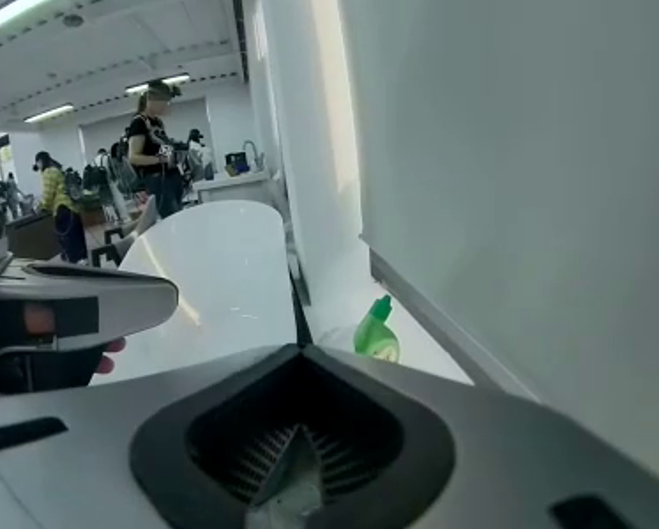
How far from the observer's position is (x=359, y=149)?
639 mm

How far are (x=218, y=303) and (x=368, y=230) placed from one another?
83.3cm

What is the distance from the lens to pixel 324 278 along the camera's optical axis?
0.80m

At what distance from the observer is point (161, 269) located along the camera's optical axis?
3.595 ft

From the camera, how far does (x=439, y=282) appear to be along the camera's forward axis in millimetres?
426

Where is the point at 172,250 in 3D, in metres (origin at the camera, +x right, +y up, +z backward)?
(-0.721, 0.047, -1.106)

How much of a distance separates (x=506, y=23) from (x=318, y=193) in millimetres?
563

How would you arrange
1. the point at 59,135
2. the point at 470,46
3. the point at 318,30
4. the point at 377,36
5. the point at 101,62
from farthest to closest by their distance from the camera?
the point at 59,135, the point at 101,62, the point at 318,30, the point at 377,36, the point at 470,46

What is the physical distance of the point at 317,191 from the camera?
692 mm

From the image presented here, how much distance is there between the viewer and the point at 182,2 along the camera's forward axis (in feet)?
5.62

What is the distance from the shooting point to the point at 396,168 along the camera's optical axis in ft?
1.58

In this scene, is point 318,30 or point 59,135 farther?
point 59,135

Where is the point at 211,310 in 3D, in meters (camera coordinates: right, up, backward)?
(-0.550, -0.229, -1.191)

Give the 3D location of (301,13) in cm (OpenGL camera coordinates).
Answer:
(-5.7, 62.8, -49.2)

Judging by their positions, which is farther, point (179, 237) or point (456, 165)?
point (179, 237)

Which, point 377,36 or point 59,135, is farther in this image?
point 59,135

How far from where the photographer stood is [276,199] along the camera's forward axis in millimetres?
1584

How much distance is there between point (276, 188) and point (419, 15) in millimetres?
1393

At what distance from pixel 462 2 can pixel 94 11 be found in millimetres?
3310

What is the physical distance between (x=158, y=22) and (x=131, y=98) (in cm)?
177.4

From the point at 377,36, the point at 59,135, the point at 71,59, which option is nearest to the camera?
the point at 377,36

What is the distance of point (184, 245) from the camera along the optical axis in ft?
3.70

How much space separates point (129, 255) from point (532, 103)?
4.067 feet
